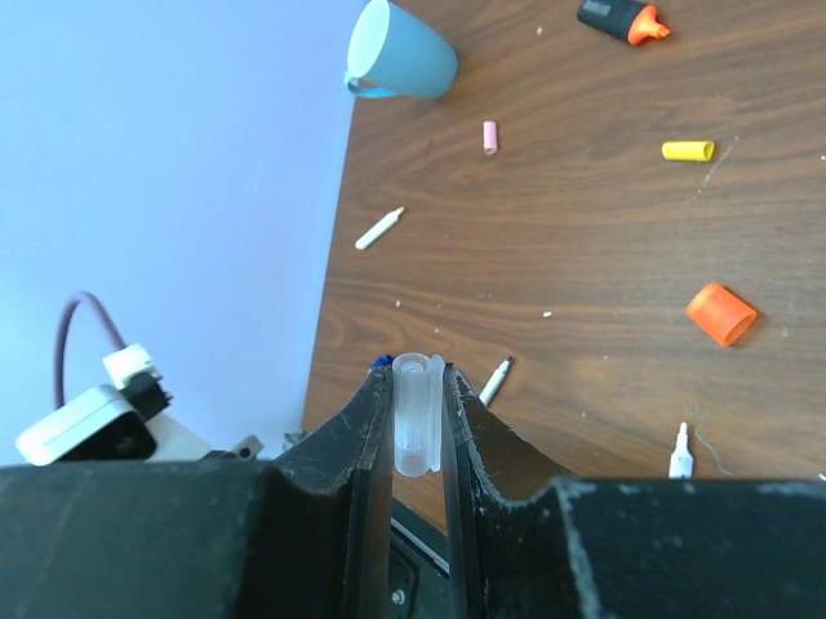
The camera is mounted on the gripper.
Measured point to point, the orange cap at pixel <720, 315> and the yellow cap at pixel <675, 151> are 120 millimeters apart.
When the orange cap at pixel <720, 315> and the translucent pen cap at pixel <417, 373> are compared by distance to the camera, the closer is the translucent pen cap.
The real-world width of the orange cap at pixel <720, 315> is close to 33 millimeters.
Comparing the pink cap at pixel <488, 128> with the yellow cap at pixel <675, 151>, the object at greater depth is the pink cap.
